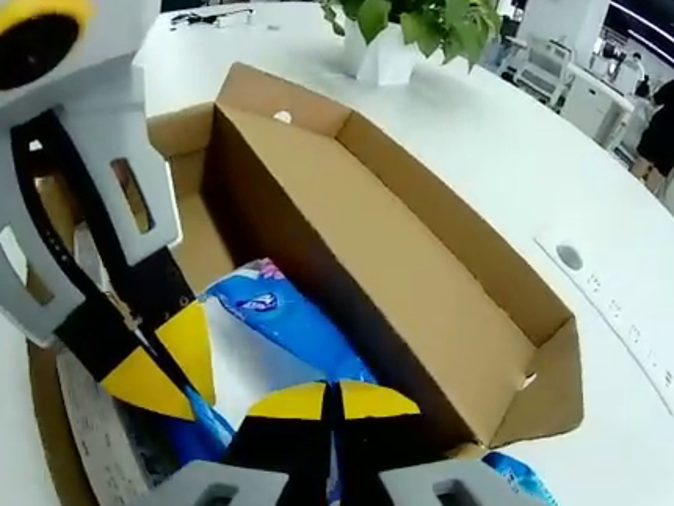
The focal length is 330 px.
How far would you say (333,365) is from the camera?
5.29 inches

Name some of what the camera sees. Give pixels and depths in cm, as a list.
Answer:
- open cardboard shoe box [380,259]: 17.8 cm
- small white carton [105,439]: 9.8 cm

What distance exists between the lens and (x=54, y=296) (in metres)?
0.070

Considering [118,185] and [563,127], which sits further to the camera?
[563,127]

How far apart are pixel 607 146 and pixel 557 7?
115.84 inches

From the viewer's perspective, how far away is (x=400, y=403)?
0.090 meters

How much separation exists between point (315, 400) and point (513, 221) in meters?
0.335

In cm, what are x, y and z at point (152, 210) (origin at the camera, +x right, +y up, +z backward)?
(-6.1, 1.3, -9.7)

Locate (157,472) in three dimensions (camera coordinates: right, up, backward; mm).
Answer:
(-79, -100, -108)

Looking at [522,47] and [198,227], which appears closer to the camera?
[198,227]

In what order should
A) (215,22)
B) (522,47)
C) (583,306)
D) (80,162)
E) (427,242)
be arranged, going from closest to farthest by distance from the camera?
(80,162), (427,242), (583,306), (215,22), (522,47)

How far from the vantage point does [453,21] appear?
0.375 metres

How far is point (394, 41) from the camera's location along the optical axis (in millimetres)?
474

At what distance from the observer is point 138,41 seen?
0.197ft

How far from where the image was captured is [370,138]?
0.320 metres

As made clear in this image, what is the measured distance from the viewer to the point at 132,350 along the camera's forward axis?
0.293ft

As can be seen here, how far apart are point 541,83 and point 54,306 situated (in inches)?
129.72

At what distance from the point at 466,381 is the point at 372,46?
0.543 meters
